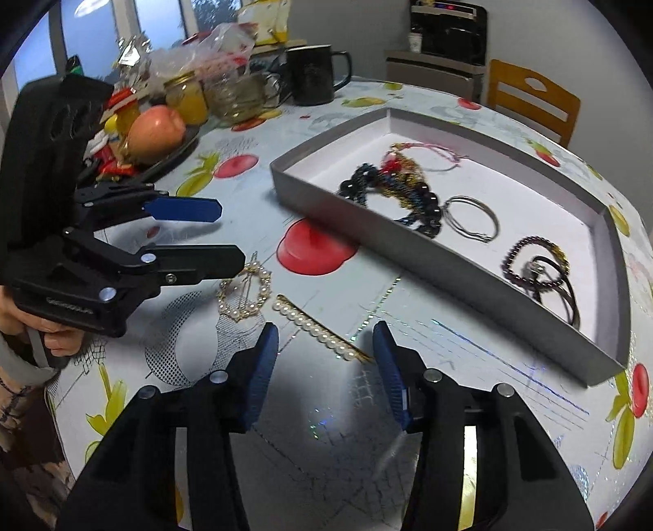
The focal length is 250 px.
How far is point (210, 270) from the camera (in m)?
0.11
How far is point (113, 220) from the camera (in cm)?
12.8
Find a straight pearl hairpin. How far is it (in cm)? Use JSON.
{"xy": [320, 333], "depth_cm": 13.3}
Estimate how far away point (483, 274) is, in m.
0.11
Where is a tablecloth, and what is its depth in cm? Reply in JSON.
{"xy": [367, 294], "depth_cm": 14.6}
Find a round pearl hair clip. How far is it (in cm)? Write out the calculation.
Pixel: (245, 292)
Edges: (222, 315), (270, 271)
Size in the image = √((270 - 222)² + (315 - 271)²) = 65 px
True size ≈ 4.2 cm
Depth = focal length · true size / size in the image = 250 · 4.2 / 65 = 16.2 cm
